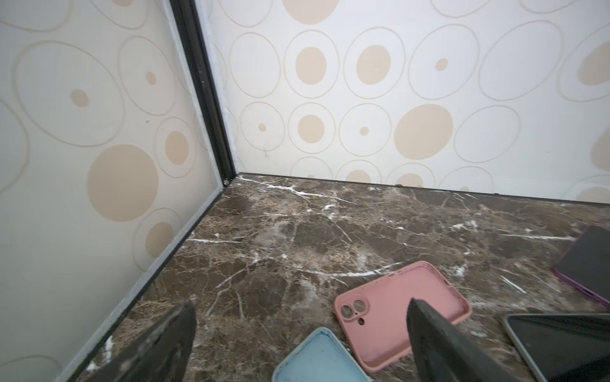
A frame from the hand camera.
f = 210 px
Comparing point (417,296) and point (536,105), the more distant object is point (536,105).
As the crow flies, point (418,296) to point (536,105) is 378mm.
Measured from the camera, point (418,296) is 264mm away.
